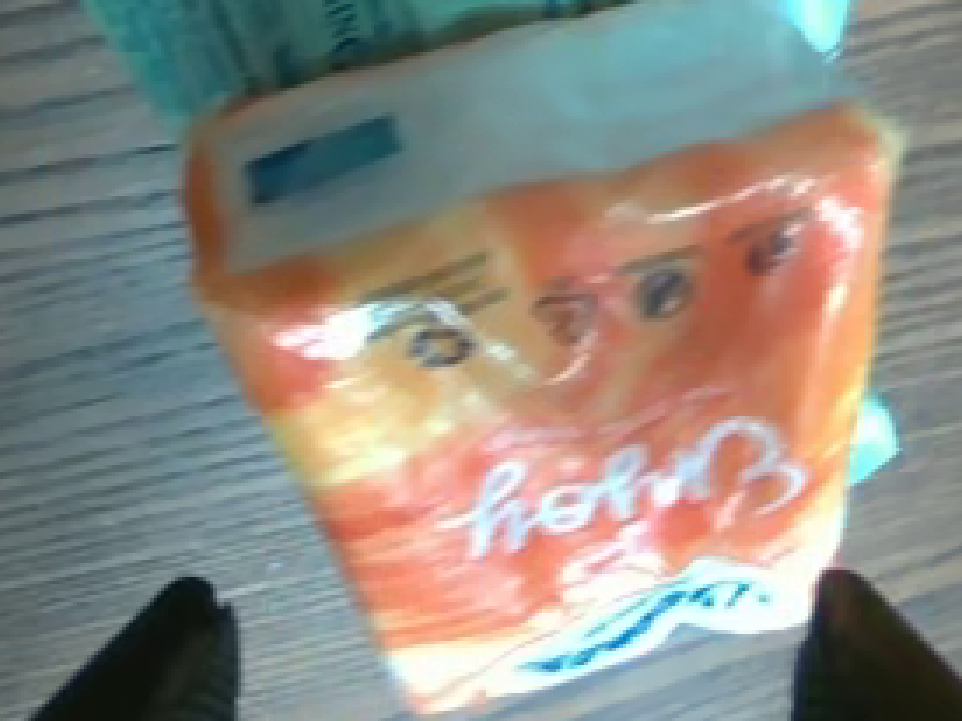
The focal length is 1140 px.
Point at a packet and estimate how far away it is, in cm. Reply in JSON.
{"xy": [536, 229], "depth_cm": 8.0}
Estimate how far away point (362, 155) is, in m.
0.09
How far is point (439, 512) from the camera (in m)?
0.10
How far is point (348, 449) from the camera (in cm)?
8.9
